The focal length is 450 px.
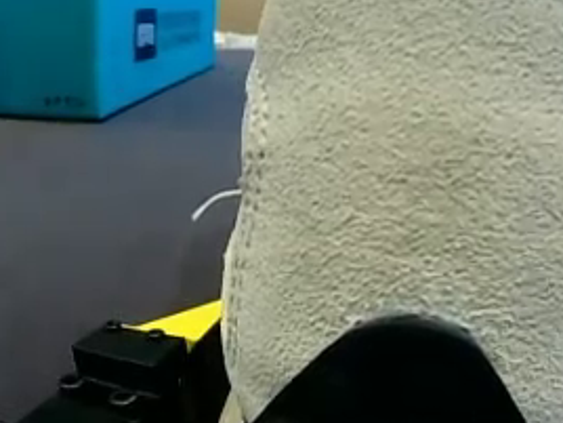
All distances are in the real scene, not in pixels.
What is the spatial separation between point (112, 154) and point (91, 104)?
0.106 meters

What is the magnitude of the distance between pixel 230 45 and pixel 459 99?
5.730 ft

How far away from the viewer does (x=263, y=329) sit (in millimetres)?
69

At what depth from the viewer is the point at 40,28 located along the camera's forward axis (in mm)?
361

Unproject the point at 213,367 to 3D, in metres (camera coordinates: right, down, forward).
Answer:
(-0.016, 0.034, 0.093)

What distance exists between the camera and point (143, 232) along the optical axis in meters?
0.214

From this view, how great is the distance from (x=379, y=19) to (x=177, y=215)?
188 millimetres

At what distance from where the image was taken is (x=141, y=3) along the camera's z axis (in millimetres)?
423

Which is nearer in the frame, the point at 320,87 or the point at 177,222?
the point at 320,87

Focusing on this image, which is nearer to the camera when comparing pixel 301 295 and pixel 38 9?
pixel 301 295

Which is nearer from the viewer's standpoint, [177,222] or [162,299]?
[162,299]

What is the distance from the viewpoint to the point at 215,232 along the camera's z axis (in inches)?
8.46

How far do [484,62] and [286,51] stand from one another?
0.031 m

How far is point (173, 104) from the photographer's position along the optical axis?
18.04 inches

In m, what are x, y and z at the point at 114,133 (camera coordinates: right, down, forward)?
(-0.146, -0.059, 0.360)

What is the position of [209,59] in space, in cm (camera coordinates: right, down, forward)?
(-12.3, -23.1, 67.3)

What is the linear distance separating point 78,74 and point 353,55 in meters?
0.389

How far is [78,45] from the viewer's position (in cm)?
36.3

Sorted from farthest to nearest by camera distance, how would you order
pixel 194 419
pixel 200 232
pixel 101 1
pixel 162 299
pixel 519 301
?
1. pixel 101 1
2. pixel 200 232
3. pixel 162 299
4. pixel 194 419
5. pixel 519 301

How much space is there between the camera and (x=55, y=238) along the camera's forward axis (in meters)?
0.204

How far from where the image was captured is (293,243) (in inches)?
2.62

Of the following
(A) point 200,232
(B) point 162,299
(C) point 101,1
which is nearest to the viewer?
(B) point 162,299
